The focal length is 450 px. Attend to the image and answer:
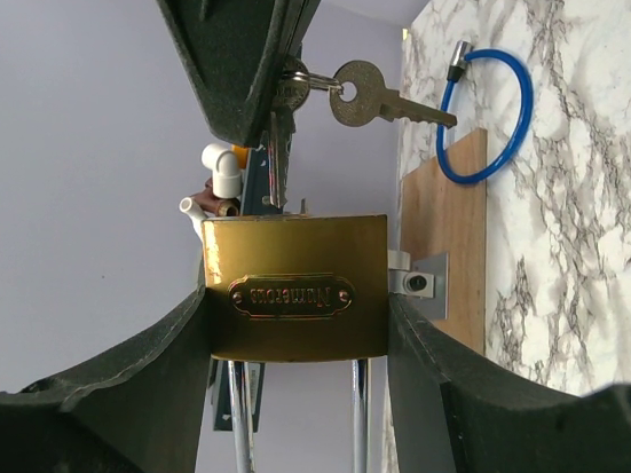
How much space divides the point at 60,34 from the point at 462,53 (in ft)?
2.180

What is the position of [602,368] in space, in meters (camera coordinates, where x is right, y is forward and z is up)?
(0.268, 0.407, -0.123)

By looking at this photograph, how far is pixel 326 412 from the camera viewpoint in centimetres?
76.7

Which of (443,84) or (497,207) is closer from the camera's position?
(497,207)

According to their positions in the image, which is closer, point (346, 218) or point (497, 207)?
point (346, 218)

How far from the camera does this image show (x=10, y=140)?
27.68 inches

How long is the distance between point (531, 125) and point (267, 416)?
586 mm

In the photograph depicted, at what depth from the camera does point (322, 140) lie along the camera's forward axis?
0.881m

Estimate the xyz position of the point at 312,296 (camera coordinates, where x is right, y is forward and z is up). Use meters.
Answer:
(-0.001, 0.134, -0.018)

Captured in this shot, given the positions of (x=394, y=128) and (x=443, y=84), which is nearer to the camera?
(x=443, y=84)

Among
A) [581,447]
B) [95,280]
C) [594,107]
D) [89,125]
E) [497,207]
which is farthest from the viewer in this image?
[89,125]

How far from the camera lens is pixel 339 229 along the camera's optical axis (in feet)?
0.438

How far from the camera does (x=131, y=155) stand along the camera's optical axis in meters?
0.752

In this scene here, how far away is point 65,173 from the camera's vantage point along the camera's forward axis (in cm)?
71.6

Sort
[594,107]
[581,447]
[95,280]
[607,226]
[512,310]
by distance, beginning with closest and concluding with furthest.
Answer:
[581,447] → [607,226] → [594,107] → [512,310] → [95,280]

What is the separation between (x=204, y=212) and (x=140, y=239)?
0.196m

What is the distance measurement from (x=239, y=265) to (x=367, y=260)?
1.51 inches

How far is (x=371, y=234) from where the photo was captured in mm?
134

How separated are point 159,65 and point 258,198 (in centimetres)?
46.0

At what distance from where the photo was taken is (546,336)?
476 mm

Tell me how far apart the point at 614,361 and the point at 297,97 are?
1.355ft

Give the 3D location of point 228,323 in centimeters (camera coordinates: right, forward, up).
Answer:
(-2.7, 13.7, -2.7)

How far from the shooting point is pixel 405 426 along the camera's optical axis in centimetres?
10.6
